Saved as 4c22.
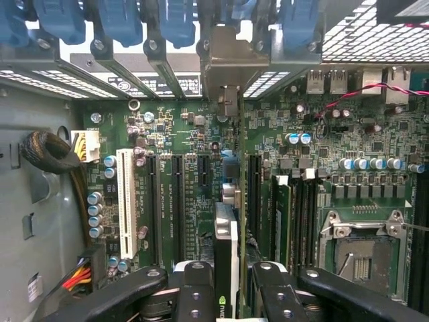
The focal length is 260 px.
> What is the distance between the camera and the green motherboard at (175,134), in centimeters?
21.2 centimeters
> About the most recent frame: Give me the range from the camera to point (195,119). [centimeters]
21.2 centimeters
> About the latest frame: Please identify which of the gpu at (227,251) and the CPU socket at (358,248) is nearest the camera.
the gpu
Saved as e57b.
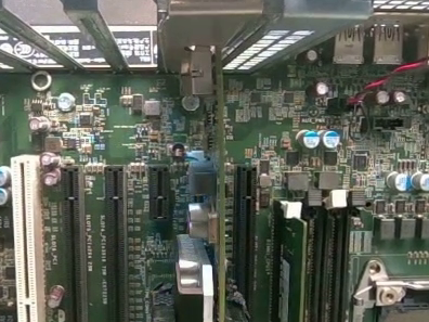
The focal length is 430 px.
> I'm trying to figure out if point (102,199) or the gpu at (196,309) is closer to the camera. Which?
the gpu at (196,309)
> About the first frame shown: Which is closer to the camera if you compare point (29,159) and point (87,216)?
point (29,159)
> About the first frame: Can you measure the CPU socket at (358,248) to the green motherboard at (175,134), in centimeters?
18.3 centimeters
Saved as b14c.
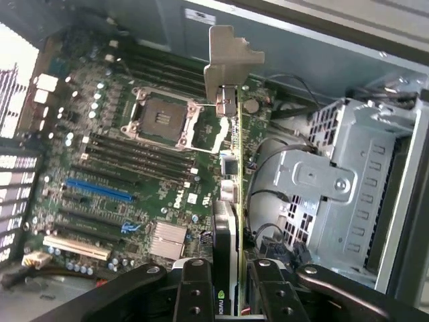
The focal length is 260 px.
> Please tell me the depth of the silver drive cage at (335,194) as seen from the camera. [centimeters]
29.2 centimeters
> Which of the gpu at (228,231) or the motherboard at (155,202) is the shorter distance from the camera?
the gpu
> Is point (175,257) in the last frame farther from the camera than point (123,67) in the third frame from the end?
yep
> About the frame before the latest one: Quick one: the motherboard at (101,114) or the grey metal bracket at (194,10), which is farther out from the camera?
the motherboard
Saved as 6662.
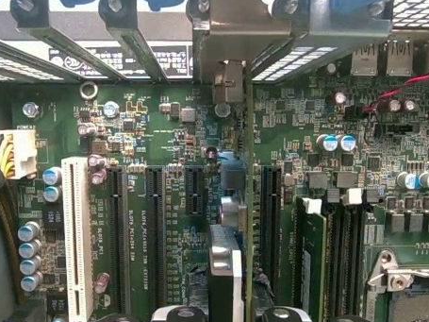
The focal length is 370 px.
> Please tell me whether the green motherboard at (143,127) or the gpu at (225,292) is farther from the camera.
the green motherboard
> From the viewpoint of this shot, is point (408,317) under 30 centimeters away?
yep
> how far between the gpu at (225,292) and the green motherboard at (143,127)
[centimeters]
10.0 centimeters
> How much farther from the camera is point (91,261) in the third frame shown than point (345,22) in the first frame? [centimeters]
24.4 centimeters
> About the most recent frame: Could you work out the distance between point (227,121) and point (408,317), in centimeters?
15.3 centimeters
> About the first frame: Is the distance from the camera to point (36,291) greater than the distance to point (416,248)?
nope
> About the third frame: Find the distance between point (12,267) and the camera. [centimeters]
33.6 centimeters
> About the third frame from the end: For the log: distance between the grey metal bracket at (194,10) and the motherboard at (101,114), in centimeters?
11.6 centimeters
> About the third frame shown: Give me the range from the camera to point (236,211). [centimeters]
14.5 centimeters
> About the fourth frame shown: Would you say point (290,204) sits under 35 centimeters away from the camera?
yep
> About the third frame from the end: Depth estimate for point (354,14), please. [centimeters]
9.9 centimeters
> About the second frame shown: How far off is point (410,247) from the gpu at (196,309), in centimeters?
14.3 centimeters
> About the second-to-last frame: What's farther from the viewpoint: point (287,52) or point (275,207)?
point (275,207)
